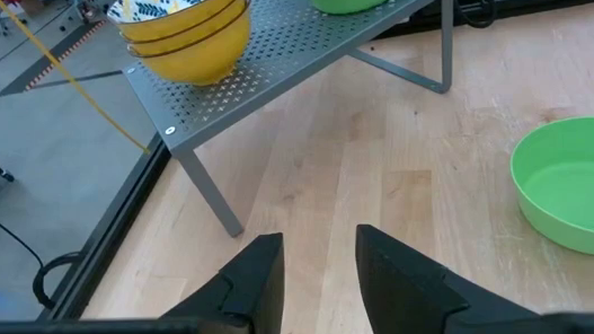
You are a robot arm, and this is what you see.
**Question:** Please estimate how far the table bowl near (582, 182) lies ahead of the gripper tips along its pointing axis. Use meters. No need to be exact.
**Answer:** approx. 0.19 m

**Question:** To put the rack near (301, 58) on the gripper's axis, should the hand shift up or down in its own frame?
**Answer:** up

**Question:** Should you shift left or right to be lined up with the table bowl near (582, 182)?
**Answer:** right

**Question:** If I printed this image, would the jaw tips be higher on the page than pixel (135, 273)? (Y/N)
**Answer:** Y

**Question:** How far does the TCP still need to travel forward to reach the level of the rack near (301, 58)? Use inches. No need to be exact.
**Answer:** approx. 10 in

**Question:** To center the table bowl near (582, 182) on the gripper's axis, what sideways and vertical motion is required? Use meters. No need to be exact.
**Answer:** 0.24 m to the right, then 0.05 m down

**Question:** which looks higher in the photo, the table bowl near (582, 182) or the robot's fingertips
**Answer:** the table bowl near (582, 182)

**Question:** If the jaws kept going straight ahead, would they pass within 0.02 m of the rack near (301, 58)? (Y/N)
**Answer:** N

